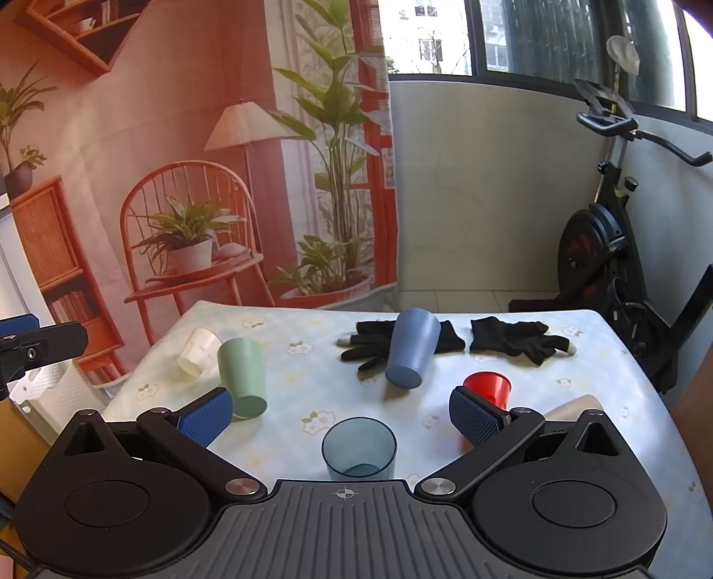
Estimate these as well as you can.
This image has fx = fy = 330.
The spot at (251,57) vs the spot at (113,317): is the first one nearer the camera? yes
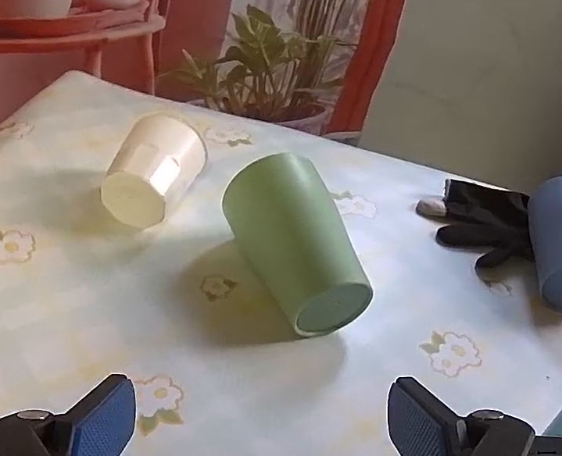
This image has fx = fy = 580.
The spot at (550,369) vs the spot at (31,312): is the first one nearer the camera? no
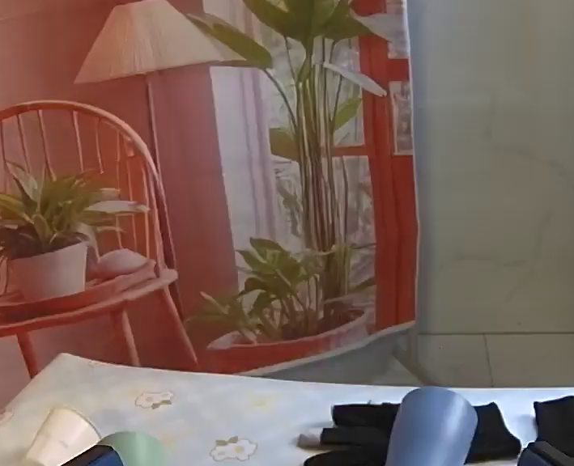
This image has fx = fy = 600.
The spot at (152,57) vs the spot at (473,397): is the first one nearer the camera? no
